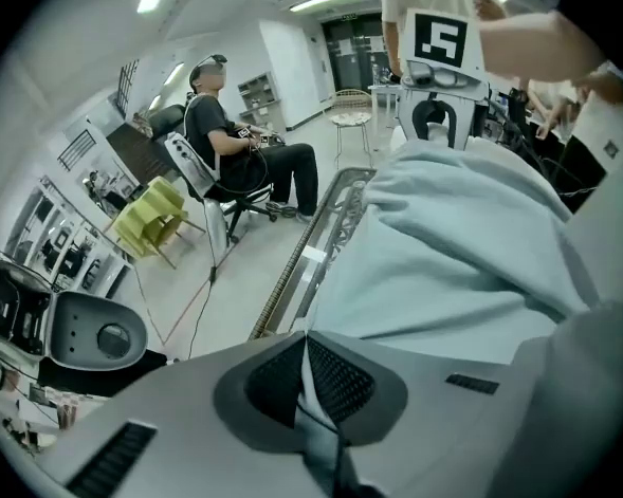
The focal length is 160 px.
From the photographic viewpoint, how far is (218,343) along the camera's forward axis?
866 mm

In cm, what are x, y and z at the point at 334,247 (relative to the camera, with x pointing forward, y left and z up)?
(29.7, -4.4, 0.2)

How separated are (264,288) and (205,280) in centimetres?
57.8

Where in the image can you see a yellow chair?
(159, 215)

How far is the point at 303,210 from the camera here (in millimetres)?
1191

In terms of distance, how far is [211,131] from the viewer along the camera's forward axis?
0.622m

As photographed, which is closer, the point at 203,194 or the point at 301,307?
the point at 301,307

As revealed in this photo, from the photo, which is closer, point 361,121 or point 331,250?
point 331,250

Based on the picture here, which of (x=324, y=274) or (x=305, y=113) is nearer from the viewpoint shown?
(x=324, y=274)

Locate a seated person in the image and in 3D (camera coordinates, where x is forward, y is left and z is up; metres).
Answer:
(237, 141), at (0.719, 0.394, 0.585)

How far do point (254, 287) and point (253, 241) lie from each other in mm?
420

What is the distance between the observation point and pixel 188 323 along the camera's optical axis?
0.973 meters

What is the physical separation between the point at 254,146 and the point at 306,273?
2.882 ft

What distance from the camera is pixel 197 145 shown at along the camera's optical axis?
65.8 cm

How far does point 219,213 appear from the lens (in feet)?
2.994

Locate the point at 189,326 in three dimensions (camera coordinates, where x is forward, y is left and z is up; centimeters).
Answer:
(95.8, 92.4, -58.6)

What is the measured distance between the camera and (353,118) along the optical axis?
130.9cm

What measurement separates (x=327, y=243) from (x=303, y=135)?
3.038 m

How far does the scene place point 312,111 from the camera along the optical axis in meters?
3.212
